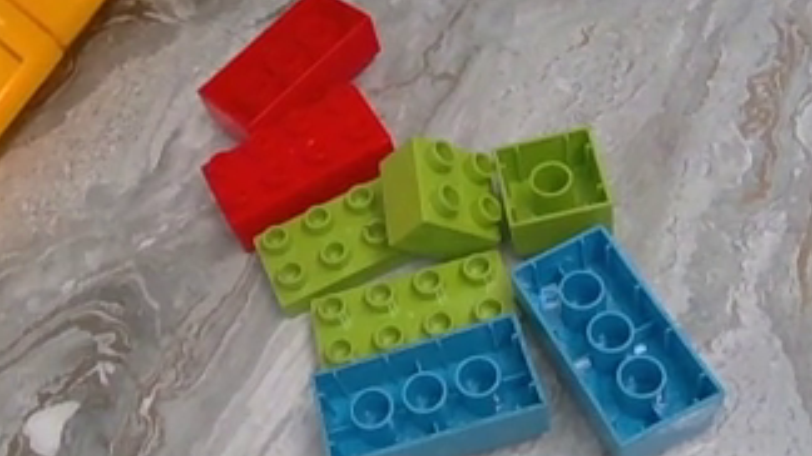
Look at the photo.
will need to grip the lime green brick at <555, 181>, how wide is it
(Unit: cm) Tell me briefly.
The width across the lime green brick at <555, 181> works out to 3.2 centimeters.

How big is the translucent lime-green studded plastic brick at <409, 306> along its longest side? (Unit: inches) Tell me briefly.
Physically, the translucent lime-green studded plastic brick at <409, 306> is about 2.5 inches in length.

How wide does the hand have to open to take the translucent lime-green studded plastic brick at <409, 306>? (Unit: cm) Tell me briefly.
The translucent lime-green studded plastic brick at <409, 306> has a width of 2.3 centimeters.

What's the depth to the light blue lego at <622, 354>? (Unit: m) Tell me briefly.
Along the camera's viewing axis, the light blue lego at <622, 354> is 0.276 meters out.

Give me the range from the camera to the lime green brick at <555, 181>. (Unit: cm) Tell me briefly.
The distance between the lens and the lime green brick at <555, 181> is 31.5 centimeters.

